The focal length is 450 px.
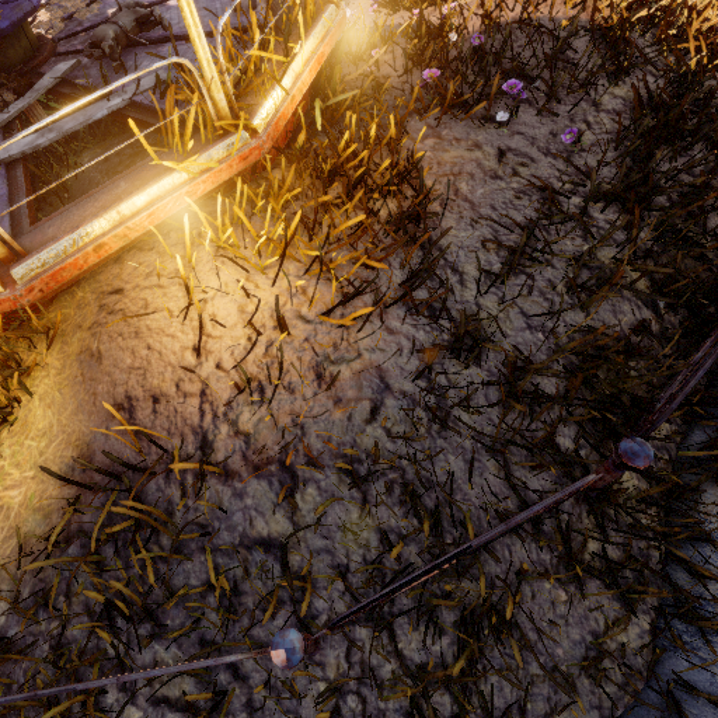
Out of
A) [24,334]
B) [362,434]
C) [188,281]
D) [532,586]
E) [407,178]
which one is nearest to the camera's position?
[362,434]

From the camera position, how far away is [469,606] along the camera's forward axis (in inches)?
117

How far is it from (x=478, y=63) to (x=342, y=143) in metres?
2.44

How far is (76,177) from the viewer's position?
4.26 m

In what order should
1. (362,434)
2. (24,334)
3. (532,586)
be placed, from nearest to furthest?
(362,434)
(532,586)
(24,334)

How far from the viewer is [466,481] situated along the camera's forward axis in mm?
2965

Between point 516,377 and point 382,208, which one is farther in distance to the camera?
point 382,208

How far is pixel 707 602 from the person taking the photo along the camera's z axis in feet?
10.9

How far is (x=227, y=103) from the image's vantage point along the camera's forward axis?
3522 millimetres

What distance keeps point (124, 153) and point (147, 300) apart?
2267mm

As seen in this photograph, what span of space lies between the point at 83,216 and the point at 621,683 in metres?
4.84

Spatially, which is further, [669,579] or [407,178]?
[407,178]

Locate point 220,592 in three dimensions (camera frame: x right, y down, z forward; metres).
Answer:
(-0.84, 1.39, 2.67)

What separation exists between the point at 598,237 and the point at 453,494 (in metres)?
2.44

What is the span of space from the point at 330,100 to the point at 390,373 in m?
3.55

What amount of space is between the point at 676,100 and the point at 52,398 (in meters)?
6.13

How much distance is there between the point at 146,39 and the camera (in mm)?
4615

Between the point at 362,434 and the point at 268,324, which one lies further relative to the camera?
the point at 268,324

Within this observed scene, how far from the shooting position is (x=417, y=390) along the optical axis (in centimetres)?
308

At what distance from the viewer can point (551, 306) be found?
3447mm

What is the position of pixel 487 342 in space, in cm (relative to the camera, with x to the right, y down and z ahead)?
(90, -12, 329)

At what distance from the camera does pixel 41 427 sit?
3213 mm

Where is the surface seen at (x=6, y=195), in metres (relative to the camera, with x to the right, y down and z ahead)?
(-2.96, -1.37, 3.48)
